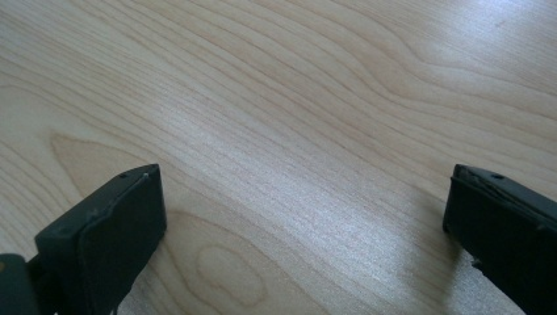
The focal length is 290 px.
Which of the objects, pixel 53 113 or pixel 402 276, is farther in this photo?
pixel 53 113

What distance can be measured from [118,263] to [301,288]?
0.05 meters

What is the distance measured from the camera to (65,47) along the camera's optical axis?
134 mm

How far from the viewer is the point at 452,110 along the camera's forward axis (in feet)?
0.39

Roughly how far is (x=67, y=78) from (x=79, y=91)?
0.01 m

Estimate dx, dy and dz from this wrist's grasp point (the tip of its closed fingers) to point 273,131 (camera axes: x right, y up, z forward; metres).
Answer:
(-0.010, 0.017, 0.001)

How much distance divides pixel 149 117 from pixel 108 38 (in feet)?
0.18

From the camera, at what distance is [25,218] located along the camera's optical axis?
99 millimetres

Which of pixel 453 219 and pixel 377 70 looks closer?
pixel 453 219

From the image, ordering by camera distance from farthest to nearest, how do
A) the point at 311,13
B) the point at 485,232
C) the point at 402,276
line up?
1. the point at 311,13
2. the point at 402,276
3. the point at 485,232

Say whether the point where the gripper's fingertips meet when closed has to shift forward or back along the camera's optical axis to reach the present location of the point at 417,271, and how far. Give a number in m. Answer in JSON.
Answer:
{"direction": "back", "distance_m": 0.021}

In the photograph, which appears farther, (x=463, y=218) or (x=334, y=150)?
(x=334, y=150)

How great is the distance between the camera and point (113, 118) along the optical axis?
11.7 cm

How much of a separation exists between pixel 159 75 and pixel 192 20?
3.7cm

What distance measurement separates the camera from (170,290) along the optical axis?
89 mm

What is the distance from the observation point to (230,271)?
0.09 metres

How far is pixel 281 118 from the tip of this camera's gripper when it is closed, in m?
0.02

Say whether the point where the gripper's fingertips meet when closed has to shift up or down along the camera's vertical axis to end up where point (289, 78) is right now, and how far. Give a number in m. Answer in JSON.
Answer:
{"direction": "up", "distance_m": 0.041}

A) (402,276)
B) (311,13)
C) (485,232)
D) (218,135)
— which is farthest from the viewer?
(311,13)

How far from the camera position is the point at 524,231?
0.06 m

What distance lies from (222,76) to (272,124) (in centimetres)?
3.3

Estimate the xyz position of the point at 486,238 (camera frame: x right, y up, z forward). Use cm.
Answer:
(5.2, -2.0, 7.0)

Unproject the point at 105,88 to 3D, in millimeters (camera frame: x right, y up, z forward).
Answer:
(-75, 30, 124)

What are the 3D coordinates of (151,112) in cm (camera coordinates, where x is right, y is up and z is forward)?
(-5.2, 1.9, 11.8)

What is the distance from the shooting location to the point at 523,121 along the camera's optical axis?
0.12 m

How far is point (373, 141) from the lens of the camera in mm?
112

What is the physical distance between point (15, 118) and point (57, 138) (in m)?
0.02
